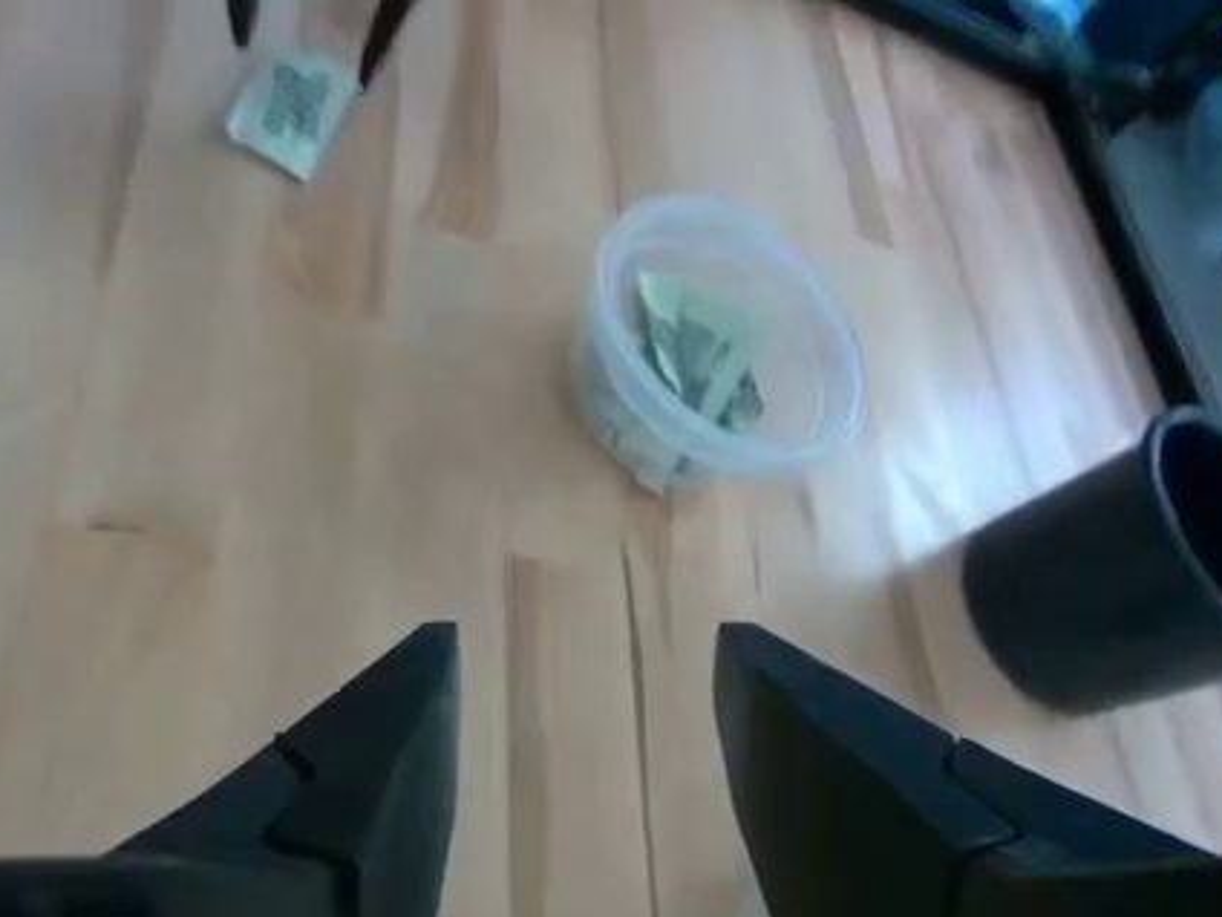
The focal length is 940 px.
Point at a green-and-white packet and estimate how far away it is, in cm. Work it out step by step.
Location: (283, 119)
Endpoints: (253, 81), (337, 131)
Span in pixels = sqrt((337 - 253)^2 + (131 - 81)^2) = 98 px
Physical span: about 3.4 cm
Depth = focal length * physical span / span in pixels = 940 * 3.4 / 98 = 32.6 cm
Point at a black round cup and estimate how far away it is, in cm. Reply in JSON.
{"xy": [1154, 581], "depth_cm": 31.1}
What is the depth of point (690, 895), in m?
0.274
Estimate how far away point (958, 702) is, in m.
0.353
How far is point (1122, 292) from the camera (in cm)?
55.8
